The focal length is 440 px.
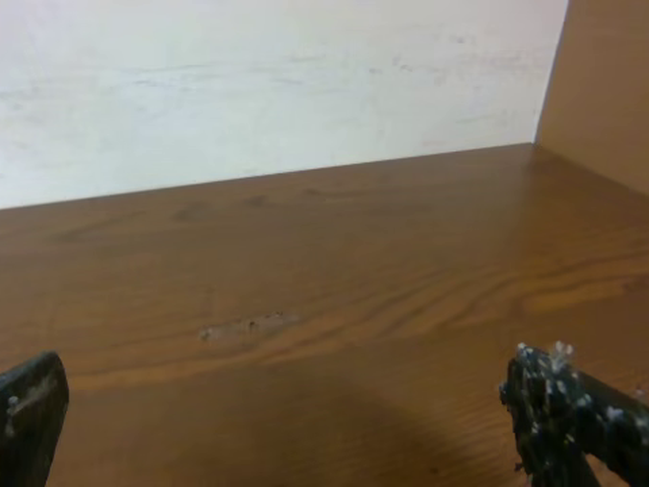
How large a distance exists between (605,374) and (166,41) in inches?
20.71

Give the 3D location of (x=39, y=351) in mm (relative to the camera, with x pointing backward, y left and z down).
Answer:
(-324, 225, 85)

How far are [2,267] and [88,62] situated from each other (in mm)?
249

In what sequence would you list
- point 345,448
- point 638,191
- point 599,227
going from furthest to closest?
point 638,191 > point 599,227 > point 345,448

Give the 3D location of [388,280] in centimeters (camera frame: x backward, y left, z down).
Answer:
(-41.0, -5.7, 3.4)

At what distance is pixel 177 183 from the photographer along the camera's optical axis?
0.58 metres

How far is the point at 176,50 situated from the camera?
500 mm

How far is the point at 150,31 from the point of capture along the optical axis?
48.3cm

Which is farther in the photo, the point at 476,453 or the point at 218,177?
the point at 218,177

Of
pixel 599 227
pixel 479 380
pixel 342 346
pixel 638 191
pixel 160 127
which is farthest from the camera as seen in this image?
pixel 638 191

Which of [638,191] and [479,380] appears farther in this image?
[638,191]

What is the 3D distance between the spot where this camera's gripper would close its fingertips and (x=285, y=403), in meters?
0.21

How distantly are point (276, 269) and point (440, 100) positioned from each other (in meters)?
0.38

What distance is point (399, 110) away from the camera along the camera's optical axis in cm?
62.6

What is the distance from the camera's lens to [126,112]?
516 millimetres

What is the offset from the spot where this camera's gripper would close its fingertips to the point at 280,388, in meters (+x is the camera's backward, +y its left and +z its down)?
(-0.209, 0.021, 0.067)

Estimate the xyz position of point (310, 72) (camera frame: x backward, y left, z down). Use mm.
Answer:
(-562, 19, -220)

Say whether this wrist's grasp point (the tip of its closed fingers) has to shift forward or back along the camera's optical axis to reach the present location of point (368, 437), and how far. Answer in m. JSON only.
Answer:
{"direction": "forward", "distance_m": 0.178}

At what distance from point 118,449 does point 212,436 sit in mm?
59

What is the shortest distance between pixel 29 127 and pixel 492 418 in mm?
562

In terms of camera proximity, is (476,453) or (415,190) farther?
(415,190)

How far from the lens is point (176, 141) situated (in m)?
0.55

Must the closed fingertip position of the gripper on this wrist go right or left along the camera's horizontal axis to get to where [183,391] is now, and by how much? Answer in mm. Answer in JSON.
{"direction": "left", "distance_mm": 89}

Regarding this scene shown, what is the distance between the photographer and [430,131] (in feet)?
2.16

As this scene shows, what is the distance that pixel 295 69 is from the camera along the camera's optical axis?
1.818ft

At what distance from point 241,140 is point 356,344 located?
1.141 ft

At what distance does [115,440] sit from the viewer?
264mm
